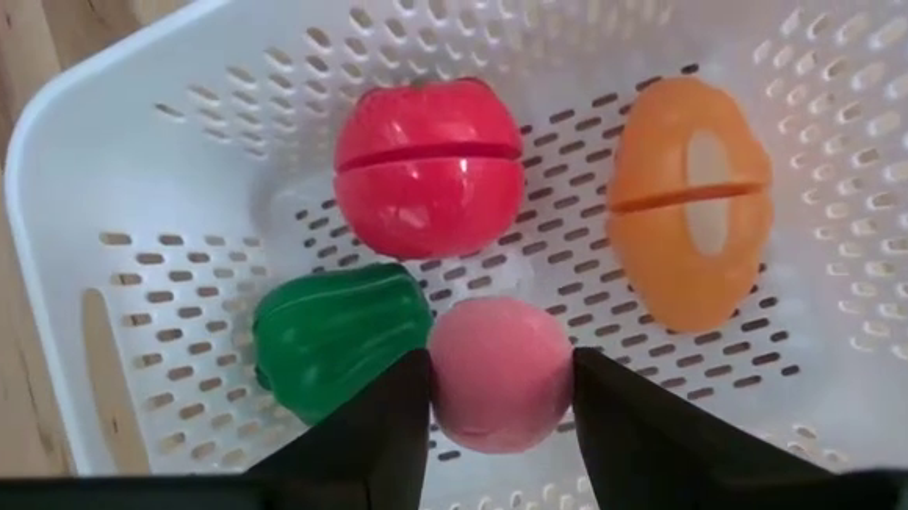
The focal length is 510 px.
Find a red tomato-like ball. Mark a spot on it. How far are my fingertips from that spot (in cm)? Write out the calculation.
Where the fingertips would meet: pixel (508, 370), depth ≈ 10.9 cm
Red tomato-like ball: pixel (429, 143), depth ≈ 12.5 cm
Forward = object depth - fingertip depth = 12.5 - 10.9 = 1.6 cm
Right of the fingertips ≈ -1.8 cm
Down from the fingertips ≈ -5.3 cm
Straight-line distance = √(forward² + right² + down²) = √(1.6² + (-1.8)² + (-5.3)²) = 5.8 cm
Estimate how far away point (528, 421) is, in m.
0.097
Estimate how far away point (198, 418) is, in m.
0.141
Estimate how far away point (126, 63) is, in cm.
10.9
